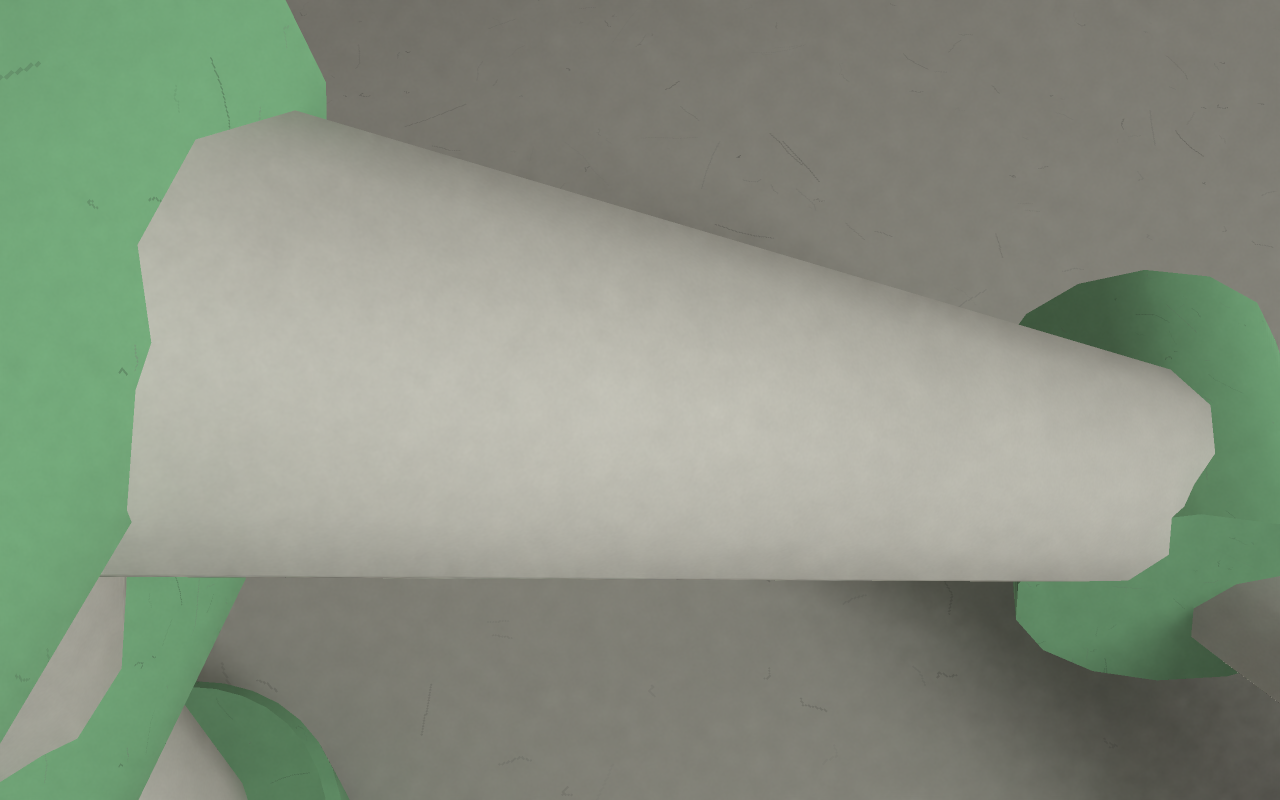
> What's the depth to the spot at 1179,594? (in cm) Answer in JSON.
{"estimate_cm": 30.9}
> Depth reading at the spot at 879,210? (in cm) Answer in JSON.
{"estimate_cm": 57.7}
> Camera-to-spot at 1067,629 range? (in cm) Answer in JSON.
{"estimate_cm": 33.3}
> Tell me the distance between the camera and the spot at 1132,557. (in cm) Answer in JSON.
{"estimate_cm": 28.6}
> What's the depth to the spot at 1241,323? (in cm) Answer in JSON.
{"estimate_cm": 33.5}
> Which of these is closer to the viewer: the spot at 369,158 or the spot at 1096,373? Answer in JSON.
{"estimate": "spot at 369,158"}
